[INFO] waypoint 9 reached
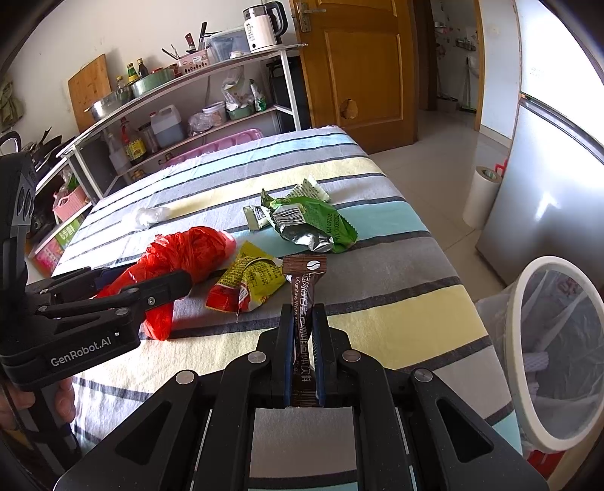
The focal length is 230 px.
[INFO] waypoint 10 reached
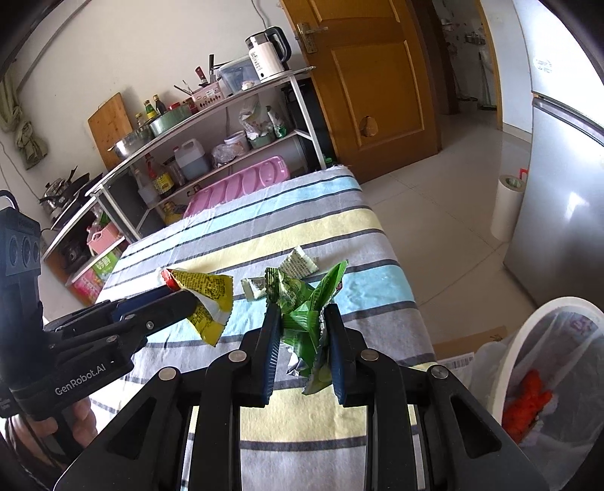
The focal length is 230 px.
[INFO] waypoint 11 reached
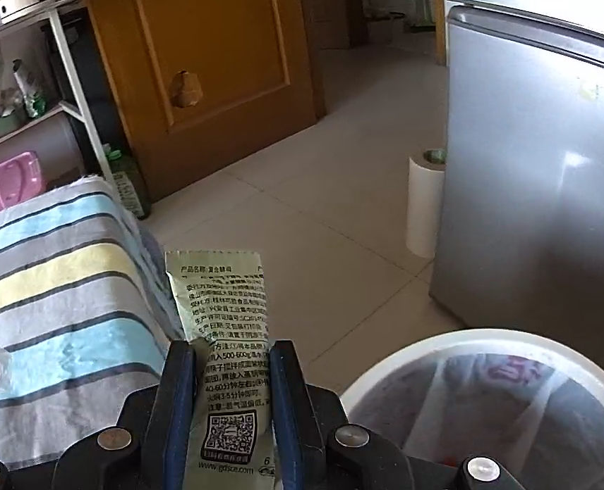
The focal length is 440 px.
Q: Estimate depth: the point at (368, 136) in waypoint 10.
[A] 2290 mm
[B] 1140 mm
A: B
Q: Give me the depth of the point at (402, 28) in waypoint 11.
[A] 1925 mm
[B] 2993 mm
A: B
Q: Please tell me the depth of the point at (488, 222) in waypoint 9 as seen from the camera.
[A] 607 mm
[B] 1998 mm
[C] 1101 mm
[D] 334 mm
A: A
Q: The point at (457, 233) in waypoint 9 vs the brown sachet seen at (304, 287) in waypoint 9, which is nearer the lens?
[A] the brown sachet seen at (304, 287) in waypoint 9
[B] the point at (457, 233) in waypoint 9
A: A
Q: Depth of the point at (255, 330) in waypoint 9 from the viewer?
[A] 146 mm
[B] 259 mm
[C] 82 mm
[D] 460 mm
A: A
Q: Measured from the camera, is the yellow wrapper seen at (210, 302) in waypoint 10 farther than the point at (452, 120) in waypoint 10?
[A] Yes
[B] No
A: B
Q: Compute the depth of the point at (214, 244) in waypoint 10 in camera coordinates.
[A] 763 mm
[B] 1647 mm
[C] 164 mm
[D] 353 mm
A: D
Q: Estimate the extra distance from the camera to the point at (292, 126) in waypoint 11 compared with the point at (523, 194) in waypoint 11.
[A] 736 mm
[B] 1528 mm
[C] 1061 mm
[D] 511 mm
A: C
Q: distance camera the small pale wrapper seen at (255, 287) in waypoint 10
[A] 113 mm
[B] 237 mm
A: B
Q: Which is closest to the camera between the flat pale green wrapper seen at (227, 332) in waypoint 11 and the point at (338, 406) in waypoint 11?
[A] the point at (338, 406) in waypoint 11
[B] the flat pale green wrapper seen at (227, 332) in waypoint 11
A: A
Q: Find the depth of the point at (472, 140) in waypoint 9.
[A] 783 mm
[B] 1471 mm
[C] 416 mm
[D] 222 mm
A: B
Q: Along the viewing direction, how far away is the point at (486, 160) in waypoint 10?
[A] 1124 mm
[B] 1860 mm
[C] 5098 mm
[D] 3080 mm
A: A
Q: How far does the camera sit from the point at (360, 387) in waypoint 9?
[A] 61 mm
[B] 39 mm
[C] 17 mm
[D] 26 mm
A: A
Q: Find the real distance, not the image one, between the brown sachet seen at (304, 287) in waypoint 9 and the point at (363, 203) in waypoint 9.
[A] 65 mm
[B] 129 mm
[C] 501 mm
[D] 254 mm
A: B
